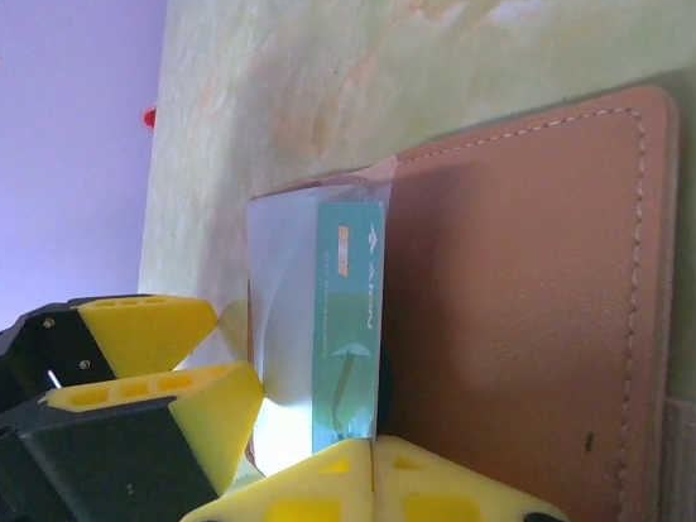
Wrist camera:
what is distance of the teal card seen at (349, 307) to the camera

I'd estimate 104 millimetres.

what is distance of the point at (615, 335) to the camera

I'd estimate 69 millimetres.

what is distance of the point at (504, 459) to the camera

I'd estimate 84 millimetres.

